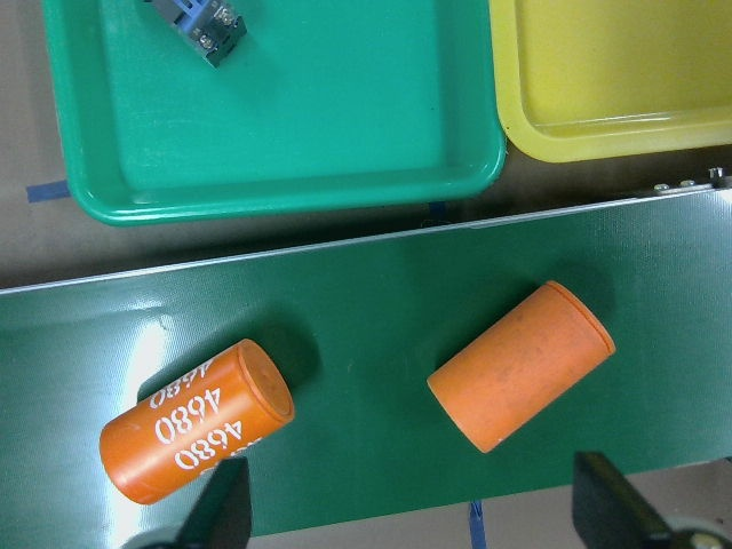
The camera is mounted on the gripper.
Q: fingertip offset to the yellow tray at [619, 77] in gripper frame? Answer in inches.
Right 5.7 inches / up 6.4 inches / forward 7.6 inches

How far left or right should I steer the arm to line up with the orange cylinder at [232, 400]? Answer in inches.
Left 2.9 inches

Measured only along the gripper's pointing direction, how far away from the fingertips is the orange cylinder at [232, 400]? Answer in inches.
Roughly 3.2 inches

